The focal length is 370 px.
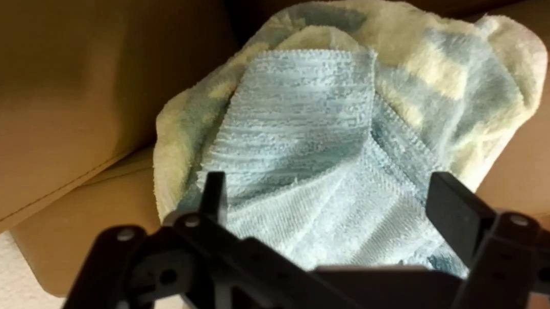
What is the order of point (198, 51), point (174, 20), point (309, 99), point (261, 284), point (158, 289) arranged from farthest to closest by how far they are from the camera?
point (198, 51), point (174, 20), point (309, 99), point (158, 289), point (261, 284)

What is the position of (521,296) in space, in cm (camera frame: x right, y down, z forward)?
(5.1, 2.9, 8.0)

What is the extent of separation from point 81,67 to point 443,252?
0.810 ft

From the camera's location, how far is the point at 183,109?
0.744 ft

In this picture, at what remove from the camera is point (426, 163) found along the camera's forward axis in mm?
207

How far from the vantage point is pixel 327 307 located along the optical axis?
7.4 cm

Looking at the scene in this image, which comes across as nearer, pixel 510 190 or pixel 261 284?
pixel 261 284

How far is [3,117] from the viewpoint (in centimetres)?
18.2

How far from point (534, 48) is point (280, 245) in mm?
169

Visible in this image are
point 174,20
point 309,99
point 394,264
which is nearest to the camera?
point 309,99

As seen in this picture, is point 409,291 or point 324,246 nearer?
point 409,291

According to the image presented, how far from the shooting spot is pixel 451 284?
0.304 feet

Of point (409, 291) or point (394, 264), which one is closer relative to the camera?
point (409, 291)

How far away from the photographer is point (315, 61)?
0.622 ft

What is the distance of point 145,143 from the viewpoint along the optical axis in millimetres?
268

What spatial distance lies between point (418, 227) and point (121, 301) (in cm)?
16.3

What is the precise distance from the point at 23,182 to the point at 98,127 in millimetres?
53

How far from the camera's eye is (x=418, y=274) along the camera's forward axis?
0.319 feet

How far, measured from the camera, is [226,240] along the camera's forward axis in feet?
0.34

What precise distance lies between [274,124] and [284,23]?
0.309 feet

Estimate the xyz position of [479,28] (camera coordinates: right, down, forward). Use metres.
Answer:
(0.108, -0.067, 0.202)

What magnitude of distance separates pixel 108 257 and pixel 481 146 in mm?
193

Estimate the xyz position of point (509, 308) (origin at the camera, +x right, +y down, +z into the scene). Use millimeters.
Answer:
(45, 30, 75)
